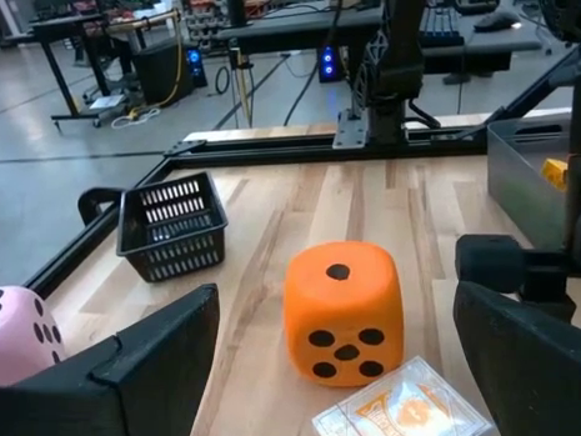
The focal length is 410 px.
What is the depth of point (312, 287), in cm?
27.6
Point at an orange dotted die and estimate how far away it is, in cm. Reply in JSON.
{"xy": [344, 316], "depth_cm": 26.0}
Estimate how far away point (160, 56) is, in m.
4.316
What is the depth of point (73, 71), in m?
5.285
